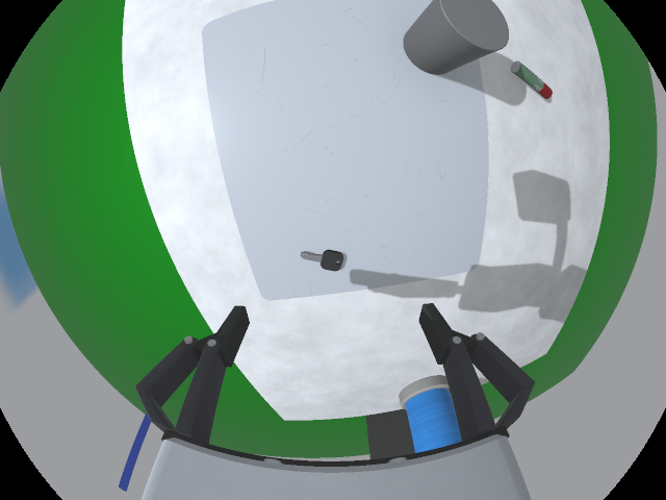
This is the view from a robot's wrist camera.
<question>What's the difference between how far the key at (x=326, y=259) is and how far the cylinder at (x=453, y=39) is from the camera, in cm? Leave out the unit.</question>
<answer>12.2</answer>
<question>Relative to the camera, is point (x=318, y=181) farther off than point (x=357, y=380)? Reply YES or NO.</question>
<answer>NO</answer>
<question>Is point (x=409, y=71) farther from the camera than point (x=248, y=266), or is it the other way around?</question>
<answer>point (x=248, y=266)</answer>
<question>Please report the distance between the lens and the battery at (x=529, y=81). Use cm. Leave out the unit.</question>
<answer>11.1</answer>
<question>nearer the camera? point (x=271, y=158) or point (x=99, y=252)</question>
<answer>point (x=271, y=158)</answer>
<question>Tell me the distance from the viewpoint to point (x=409, y=141). Use cm. Leave out the unit.</question>
<answer>15.4</answer>
<question>How far apart are the battery at (x=529, y=81) and the cylinder at (x=453, y=39) in real space, point to point, in cm? Leave out the unit.</question>
<answer>12.8</answer>
<question>In the actual world, point (x=271, y=158) is how far from the key at (x=326, y=259), in cm? Leave out the unit.</question>
<answer>9.4</answer>
